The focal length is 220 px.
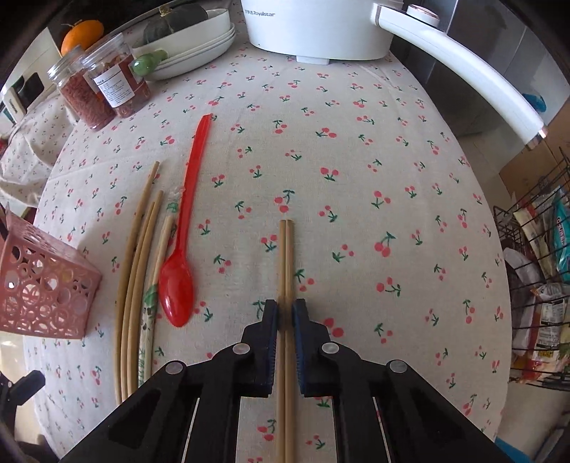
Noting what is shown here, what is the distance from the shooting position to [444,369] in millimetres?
107

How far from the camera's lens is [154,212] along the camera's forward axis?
0.146 metres

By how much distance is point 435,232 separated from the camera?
0.138 meters

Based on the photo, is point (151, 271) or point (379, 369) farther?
point (151, 271)

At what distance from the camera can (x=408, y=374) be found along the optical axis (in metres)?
0.060

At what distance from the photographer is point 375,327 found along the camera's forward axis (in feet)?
0.398

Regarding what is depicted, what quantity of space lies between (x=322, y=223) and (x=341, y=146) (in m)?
0.074

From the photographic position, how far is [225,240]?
14.2 cm

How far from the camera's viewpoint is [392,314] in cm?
12.3

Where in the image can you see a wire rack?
[534,285]

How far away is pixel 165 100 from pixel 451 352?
1.243 ft

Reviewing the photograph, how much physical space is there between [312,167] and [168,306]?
14.0 centimetres

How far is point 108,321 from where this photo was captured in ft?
0.410

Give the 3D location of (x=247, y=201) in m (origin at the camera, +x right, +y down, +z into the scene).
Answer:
(-0.027, -0.034, 0.150)

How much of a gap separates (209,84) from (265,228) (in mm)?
209

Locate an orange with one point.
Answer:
(81, 34)

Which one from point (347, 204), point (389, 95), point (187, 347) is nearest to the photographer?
point (187, 347)

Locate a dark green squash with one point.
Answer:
(175, 25)

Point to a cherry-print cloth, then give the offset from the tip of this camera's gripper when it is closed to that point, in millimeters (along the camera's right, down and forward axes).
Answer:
(356, 150), offset (56, -119, 31)

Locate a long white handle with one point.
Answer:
[471, 67]

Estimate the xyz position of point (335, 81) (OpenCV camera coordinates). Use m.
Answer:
(0.055, -0.192, 0.191)

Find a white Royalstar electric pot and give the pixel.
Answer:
(314, 28)

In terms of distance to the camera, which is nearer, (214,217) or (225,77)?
(214,217)
